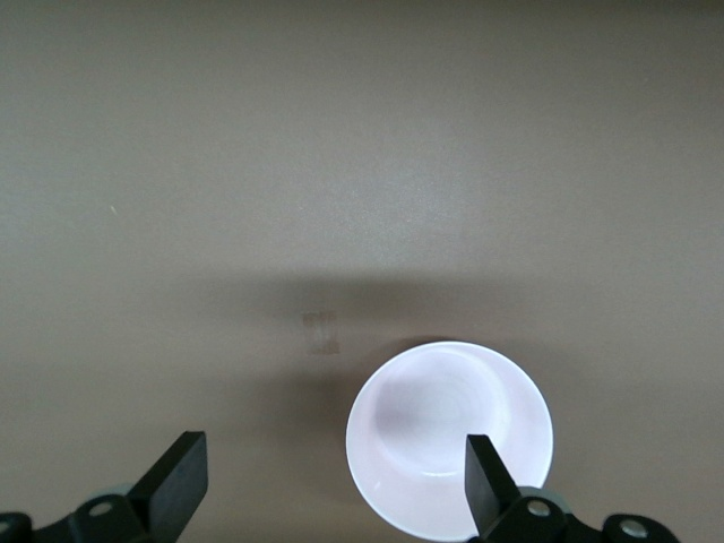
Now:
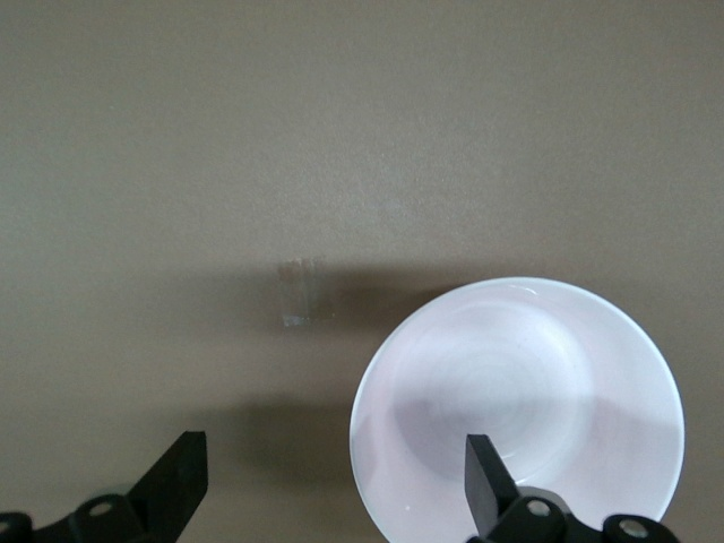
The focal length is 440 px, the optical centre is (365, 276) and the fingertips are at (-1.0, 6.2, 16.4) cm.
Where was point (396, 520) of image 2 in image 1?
[371, 492]
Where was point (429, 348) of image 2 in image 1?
[403, 377]
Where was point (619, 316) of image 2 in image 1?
[527, 380]
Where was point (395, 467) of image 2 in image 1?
[373, 456]
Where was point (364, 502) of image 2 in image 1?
[353, 475]
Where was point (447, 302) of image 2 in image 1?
[417, 349]
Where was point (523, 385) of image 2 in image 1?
[463, 406]
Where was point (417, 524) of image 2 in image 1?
[385, 495]
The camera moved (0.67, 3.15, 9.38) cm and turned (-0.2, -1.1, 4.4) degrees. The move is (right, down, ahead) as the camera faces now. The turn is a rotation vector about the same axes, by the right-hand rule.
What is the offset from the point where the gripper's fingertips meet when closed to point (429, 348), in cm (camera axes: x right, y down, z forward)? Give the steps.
Match in image 1: (403, 377)
Lens distortion: small
With the camera's turn undone = (403, 377) rotated by (0.2, 1.1, -4.4) degrees = (419, 372)
Shift in y = 372 - 348 = 24 px
Pixels from centre = 372 - 276 = 96 px
Depth = (focal length * move down - pixels from centre * move ahead) / shift = (440 * 3.15 - 96 * 9.38) / 24 = (1386 - 900.48) / 24 = 485.52 / 24 = 20.2 cm
Right of the camera = (x - centre x) * depth / focal length = (429 - 365) * 20.2 / 440 = 2.9 cm
Down from the camera = (y - centre y) * depth / focal length = (348 - 276) * 20.2 / 440 = 3.3 cm
Offset = (right, down, depth) - fingertips = (2.9, 3.3, 20.2) - (-1.0, 6.2, 16.4) = (3.9, -2.9, 3.8) cm
Between the fingers? no
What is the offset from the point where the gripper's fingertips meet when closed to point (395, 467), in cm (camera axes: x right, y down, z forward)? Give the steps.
Match in image 1: (373, 456)
Lens distortion: small
With the camera's turn undone = (373, 456) rotated by (0.2, 1.1, -4.4) degrees = (395, 453)
Shift in y = 453 - 467 = -14 px
Pixels from centre = 453 - 276 = 177 px
Depth = (focal length * move down - pixels from centre * move ahead) / shift = (440 * 3.15 - 177 * 9.38) / (-14) = (1386 - 1660.26) / (-14) = -274.26 / (-14) = 19.6 cm
Right of the camera = (x - centre x) * depth / focal length = (395 - 365) * 19.6 / 440 = 1.3 cm
Down from the camera = (y - centre y) * depth / focal length = (467 - 276) * 19.6 / 440 = 8.5 cm
Offset = (right, down, depth) - fingertips = (1.3, 8.5, 19.6) - (-1.0, 6.2, 16.4) = (2.3, 2.3, 3.2) cm
Between the fingers? no
